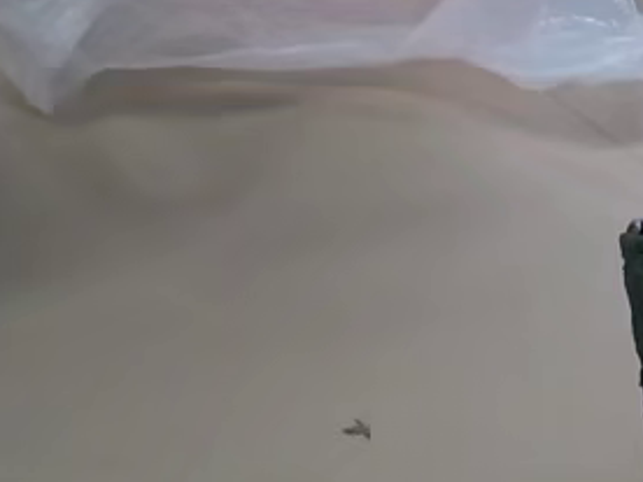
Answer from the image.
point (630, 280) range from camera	10.4 cm
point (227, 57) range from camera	38.5 cm
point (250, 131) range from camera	36.5 cm
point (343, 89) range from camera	40.6 cm
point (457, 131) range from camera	39.7 cm
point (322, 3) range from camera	40.1 cm
